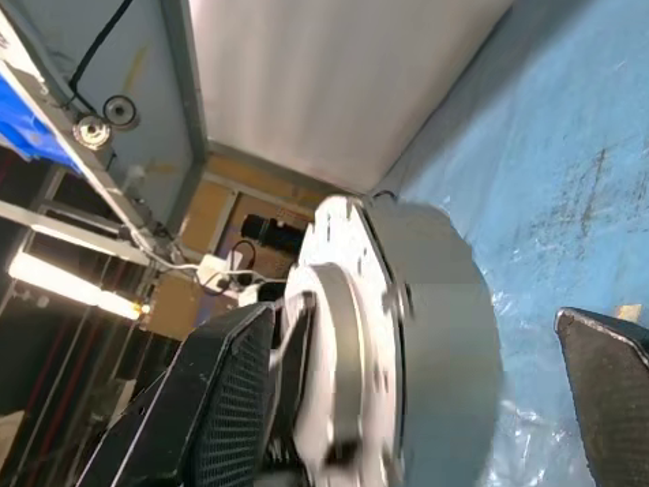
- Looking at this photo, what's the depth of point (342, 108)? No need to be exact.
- About 103 cm from the camera.
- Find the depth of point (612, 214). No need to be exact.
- The camera is 27 cm from point (612, 214).
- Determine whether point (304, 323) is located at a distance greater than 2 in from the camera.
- Yes.
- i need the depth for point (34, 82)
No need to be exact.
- I'd estimate 48 cm.
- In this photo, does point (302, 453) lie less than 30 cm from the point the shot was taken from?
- Yes.
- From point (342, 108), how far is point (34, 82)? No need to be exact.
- Estimated: 62 cm.
